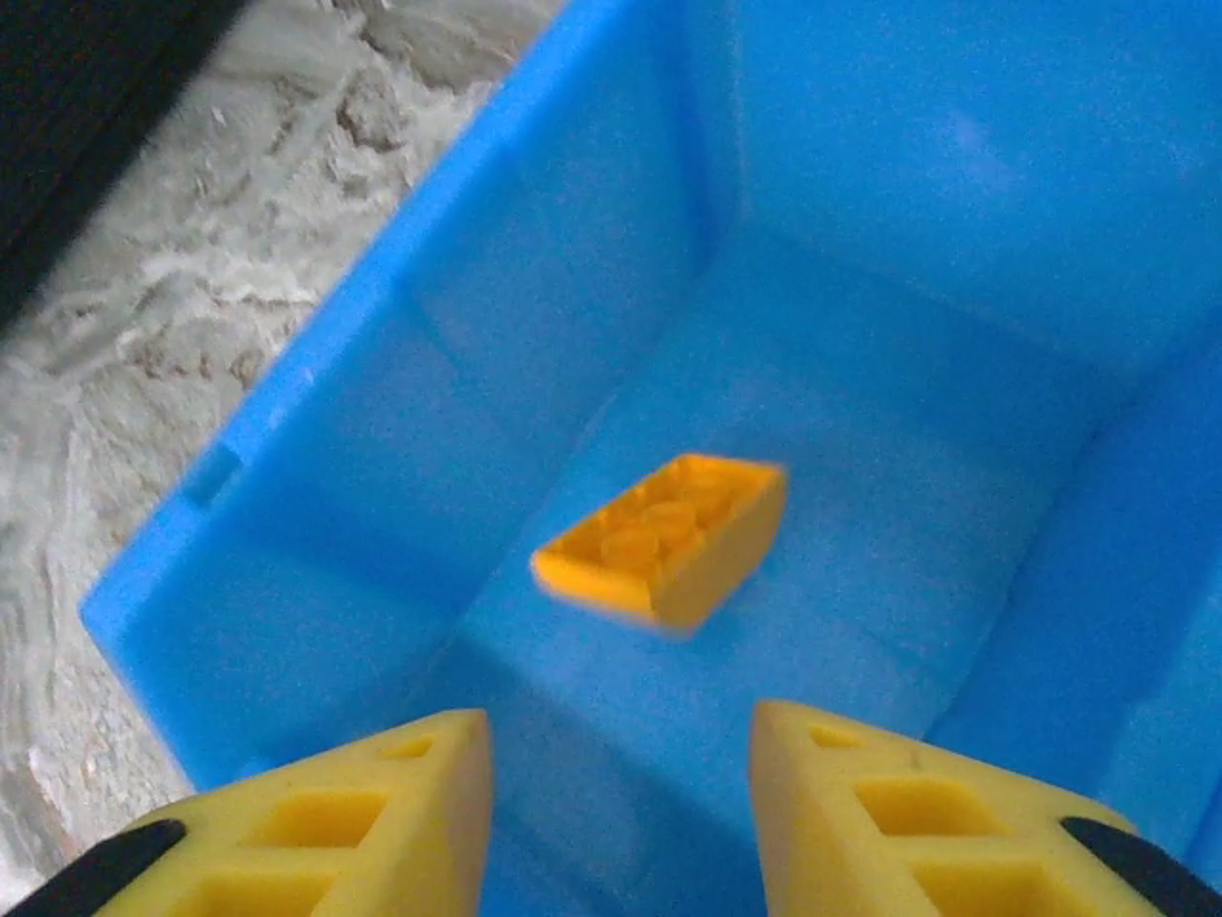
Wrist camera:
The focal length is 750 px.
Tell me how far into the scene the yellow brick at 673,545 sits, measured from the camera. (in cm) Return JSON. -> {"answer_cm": 17.3}
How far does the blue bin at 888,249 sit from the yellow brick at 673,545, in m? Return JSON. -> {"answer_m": 0.118}
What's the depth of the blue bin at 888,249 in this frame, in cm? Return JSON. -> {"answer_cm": 22.1}
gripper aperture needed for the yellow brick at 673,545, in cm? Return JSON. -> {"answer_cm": 3.7}
